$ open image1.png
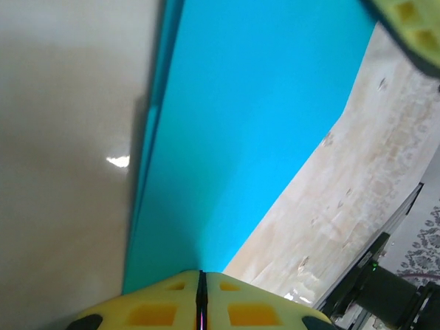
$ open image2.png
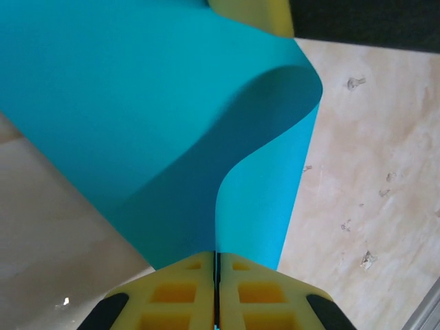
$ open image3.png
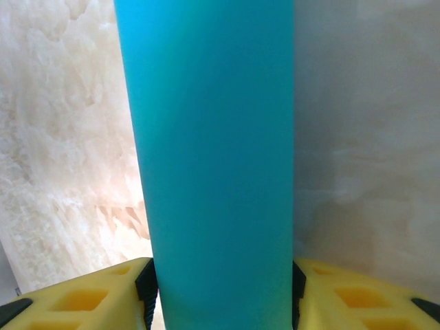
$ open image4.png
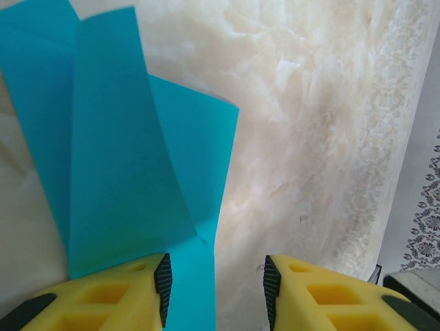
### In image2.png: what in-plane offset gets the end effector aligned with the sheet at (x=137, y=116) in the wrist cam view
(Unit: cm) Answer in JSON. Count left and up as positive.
{"left_cm": 2.4, "up_cm": 5.0}

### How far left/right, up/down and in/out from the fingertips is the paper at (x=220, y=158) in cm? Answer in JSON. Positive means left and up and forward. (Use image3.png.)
{"left_cm": 0.1, "up_cm": 4.5, "forward_cm": -0.6}

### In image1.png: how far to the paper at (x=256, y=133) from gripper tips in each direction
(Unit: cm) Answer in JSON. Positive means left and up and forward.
{"left_cm": -1.5, "up_cm": 4.7, "forward_cm": 1.2}

